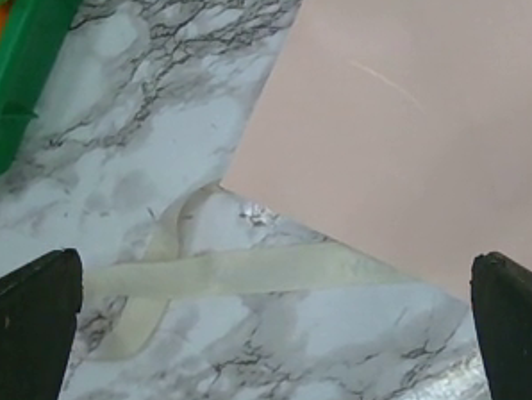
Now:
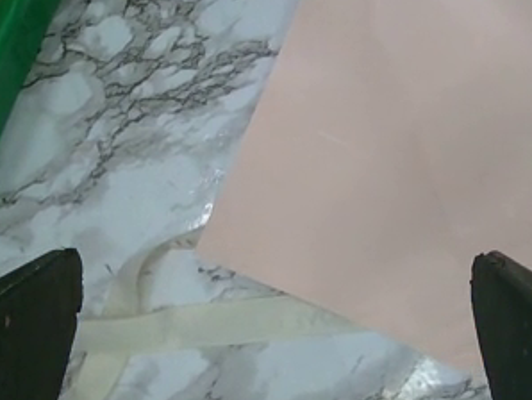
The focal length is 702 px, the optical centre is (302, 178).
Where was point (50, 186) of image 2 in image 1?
[95, 128]
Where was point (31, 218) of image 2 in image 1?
[76, 160]
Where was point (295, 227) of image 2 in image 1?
[339, 172]
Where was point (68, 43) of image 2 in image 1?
out of view
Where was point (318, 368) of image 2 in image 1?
[360, 319]
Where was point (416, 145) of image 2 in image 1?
[468, 87]
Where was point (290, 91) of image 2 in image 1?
[336, 31]
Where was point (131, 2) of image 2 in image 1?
out of view
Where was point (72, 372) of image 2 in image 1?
[113, 315]
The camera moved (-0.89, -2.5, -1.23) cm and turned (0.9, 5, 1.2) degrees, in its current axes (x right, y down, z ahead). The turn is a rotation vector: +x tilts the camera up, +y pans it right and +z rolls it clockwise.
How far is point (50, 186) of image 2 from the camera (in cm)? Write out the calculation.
Same point in image 1: (95, 128)
Lens distortion: small
Without the rotation = (95, 128) rotated by (-0.9, -5, -1.2) degrees = (26, 143)
Shift in y = 143 - 186 = -43 px
Pixels from centre = 143 - 178 = -35 px
Depth = (focal length · move down - pixels from centre · move ahead) / shift = (702 · (-2.5) - (-35) · (-1.23)) / (-43) = (-1755 - 43.05) / (-43) = -1798.05 / (-43) = 41.8 cm
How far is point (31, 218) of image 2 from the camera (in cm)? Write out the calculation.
Same point in image 1: (76, 160)
Lens distortion: small
Without the rotation = (76, 160) rotated by (-0.9, -5, -1.2) degrees = (6, 176)
Shift in y = 176 - 218 = -42 px
Pixels from centre = 176 - 178 = -2 px
Depth = (focal length · move down - pixels from centre · move ahead) / shift = (702 · (-2.5) - (-2) · (-1.23)) / (-42) = (-1755 - 2.46) / (-42) = -1757.46 / (-42) = 41.8 cm
